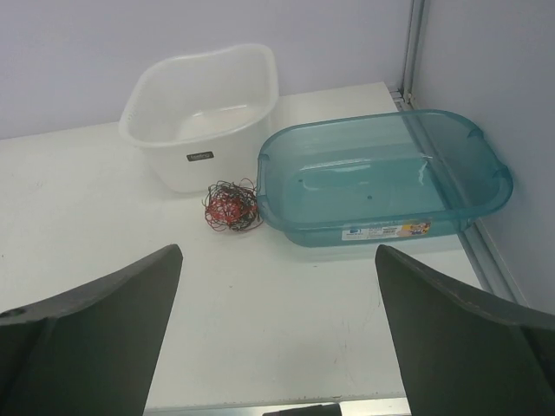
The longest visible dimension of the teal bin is 36.8 centimeters.
